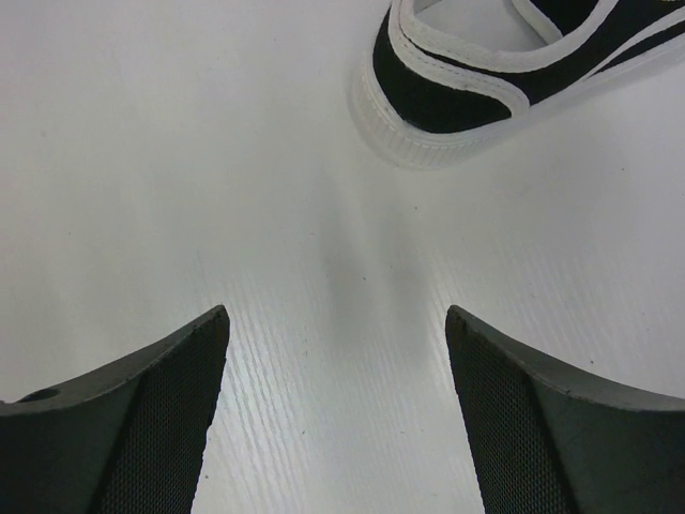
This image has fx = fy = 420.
For this image, is the point at (285, 48) less than 20 inches away from the camera?
A. No
B. Yes
Answer: B
For this image, is the point at (359, 42) less than 3.9 inches away from the camera?
A. Yes
B. No
Answer: B
For this image, is the point at (524, 467) less than 1.8 inches away from the camera?
A. No
B. Yes
Answer: A
For this image, is the point at (373, 440) less than 6 inches away from the camera?
A. No
B. Yes
Answer: A
For this image, is the point at (203, 417) less than 6.7 inches away from the camera?
A. Yes
B. No
Answer: A
For this image, is the point at (17, 442) less than 0.9 inches away from the camera?
A. Yes
B. No
Answer: B
